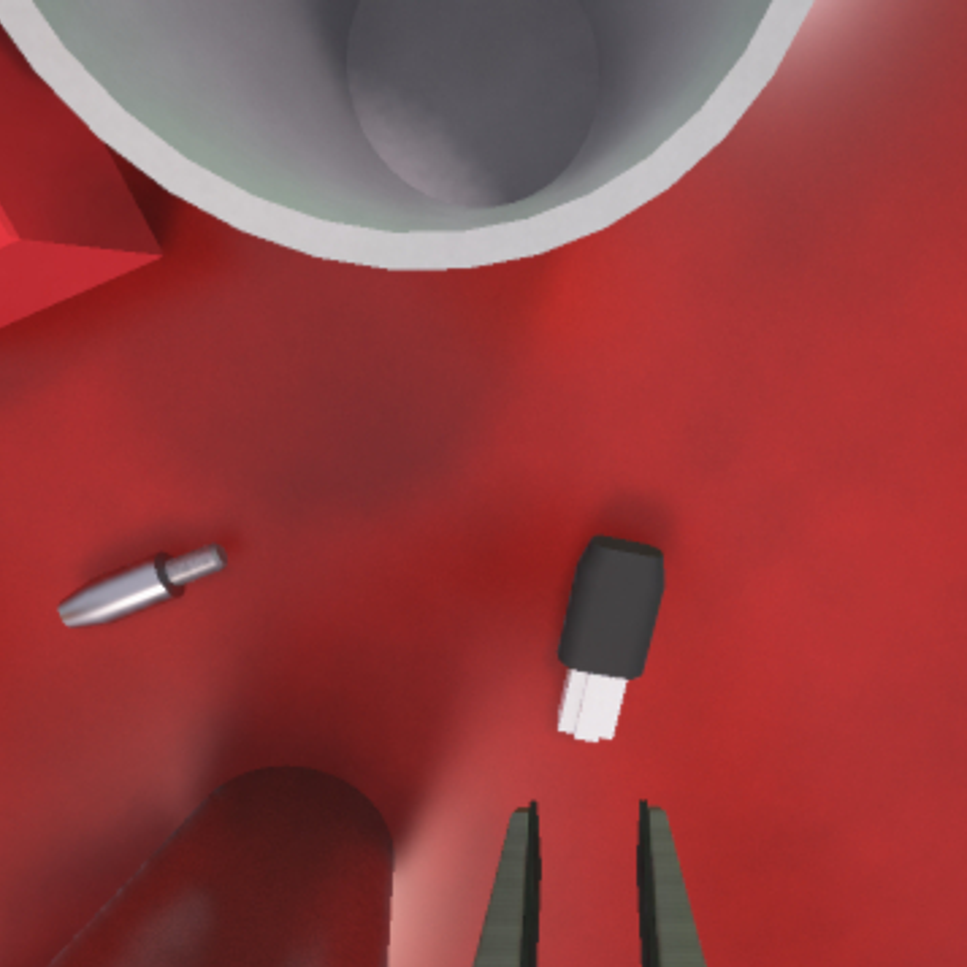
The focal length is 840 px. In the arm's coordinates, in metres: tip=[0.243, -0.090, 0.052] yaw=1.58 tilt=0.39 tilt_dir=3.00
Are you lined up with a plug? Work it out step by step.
Plug: at (608, 632)
Where the gripper would land: (567, 635)
Offset right in the picture ≈ 0.008 m
Offset up in the picture ≈ 0.002 m
Picture right, in the arm's axes = (cos(yaw), sin(yaw)) = (cos(1.58), sin(1.58)) = (-0.009, 1.000)
Picture up, in the arm's axes = (-sin(yaw), cos(yaw)) = (-1.000, -0.009)
Move = offset right · picture right + offset up · picture up = 0.008 · (-0.009, 1.000) + 0.002 · (-1.000, -0.009) = (-0.002, 0.008) m
Goal = tip + move = (0.243, -0.090) + (-0.002, 0.008) = (0.241, -0.082) m
Distance to move = √((-0.002)² + 0.008²) = 0.008 m
Lined up (within 0.02 m)? 0.008 < 0.02, so yes
